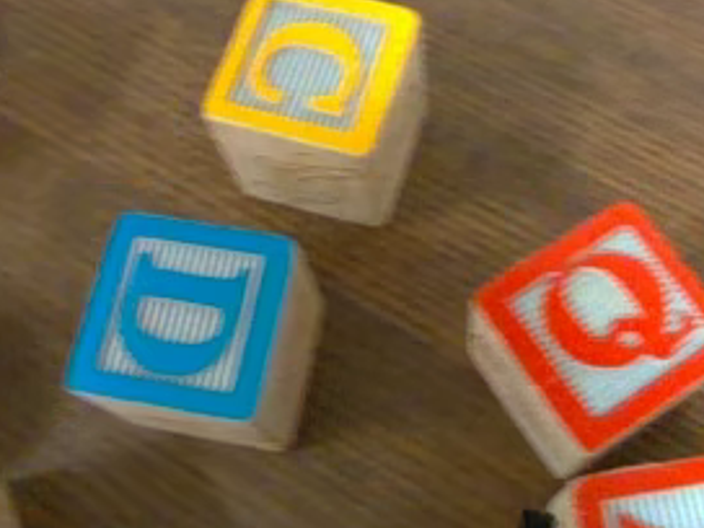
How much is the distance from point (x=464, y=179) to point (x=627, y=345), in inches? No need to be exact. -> 2 in
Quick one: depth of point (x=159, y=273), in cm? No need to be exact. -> 13 cm
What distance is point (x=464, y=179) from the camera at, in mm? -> 168 mm
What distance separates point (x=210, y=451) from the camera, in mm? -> 154 mm
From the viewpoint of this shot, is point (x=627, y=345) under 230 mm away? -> Yep
